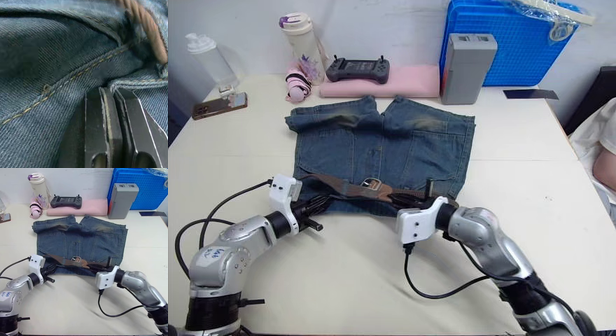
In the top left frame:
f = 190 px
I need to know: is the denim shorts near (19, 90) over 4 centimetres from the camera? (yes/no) Yes.
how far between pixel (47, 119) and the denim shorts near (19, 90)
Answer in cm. 1.8 centimetres or so.
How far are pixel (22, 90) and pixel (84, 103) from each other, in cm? It comes to 3.0 centimetres.
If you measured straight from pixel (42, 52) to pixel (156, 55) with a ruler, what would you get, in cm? Around 5.6 centimetres.
